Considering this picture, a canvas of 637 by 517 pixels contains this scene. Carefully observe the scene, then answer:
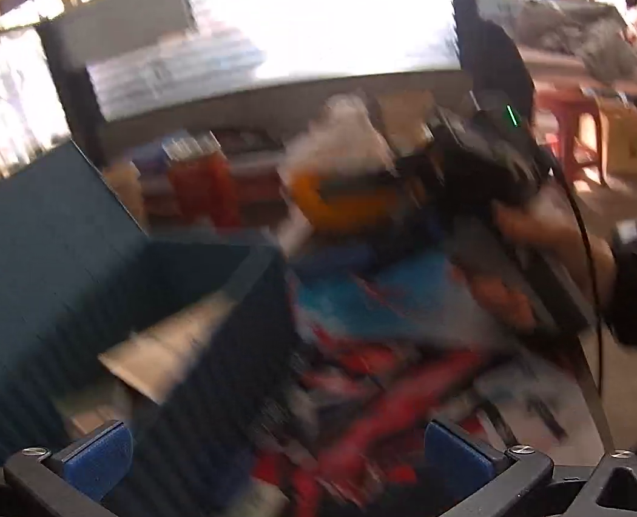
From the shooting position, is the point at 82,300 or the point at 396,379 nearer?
the point at 82,300

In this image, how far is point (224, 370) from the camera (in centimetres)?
23.1

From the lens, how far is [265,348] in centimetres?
27.4

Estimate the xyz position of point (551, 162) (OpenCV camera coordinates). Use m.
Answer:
(0.146, -0.063, 0.253)

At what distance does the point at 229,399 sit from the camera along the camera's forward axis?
23.6cm

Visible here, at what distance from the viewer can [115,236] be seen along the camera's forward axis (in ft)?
0.973

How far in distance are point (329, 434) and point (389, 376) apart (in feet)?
0.201

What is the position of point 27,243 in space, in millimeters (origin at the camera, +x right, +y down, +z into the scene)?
(-180, -14, 240)

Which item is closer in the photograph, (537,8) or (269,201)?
(269,201)

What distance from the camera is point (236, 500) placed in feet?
0.739

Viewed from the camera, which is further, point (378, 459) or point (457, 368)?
point (457, 368)

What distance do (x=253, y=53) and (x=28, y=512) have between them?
0.655 m

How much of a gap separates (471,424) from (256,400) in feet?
0.439

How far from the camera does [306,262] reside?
435 millimetres

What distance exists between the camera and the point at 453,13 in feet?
1.785

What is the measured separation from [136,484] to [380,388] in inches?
6.79

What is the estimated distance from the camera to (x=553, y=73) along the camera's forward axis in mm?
1684
